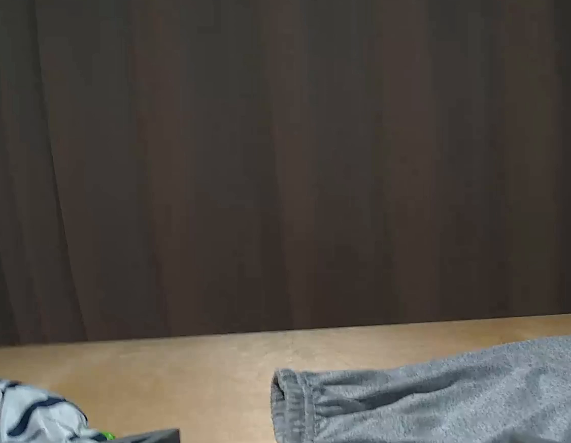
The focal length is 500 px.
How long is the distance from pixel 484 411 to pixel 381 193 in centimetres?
72.0

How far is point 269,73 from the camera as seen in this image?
3.221 ft

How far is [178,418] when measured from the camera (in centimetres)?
32.4

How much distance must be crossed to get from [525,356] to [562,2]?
797 mm

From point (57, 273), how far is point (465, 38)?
964 mm

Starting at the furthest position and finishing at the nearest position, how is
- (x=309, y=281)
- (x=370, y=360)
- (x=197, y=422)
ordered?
(x=309, y=281) > (x=370, y=360) > (x=197, y=422)

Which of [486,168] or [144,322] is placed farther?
[144,322]

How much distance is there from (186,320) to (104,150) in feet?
1.28

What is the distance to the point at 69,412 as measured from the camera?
0.945ft

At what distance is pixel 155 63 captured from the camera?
1.02m

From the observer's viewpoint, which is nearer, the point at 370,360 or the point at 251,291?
the point at 370,360

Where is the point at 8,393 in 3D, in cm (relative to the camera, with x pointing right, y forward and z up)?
(-18.0, 30.7, -10.6)

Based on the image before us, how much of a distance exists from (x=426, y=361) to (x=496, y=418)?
9.7cm

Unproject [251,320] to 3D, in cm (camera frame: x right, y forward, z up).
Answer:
(-7.7, 104.9, -20.5)

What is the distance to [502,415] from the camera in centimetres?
25.9

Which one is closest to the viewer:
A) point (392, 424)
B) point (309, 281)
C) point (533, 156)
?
point (392, 424)

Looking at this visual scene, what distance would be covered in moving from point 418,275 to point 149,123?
24.36 inches

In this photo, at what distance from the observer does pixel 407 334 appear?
1.421ft

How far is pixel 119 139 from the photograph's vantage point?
3.449 feet

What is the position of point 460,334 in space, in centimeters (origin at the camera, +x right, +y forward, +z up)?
(15.3, 41.6, -9.6)

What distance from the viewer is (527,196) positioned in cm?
90.8

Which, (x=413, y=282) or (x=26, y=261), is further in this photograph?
(x=26, y=261)

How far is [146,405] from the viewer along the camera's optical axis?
35.1 centimetres
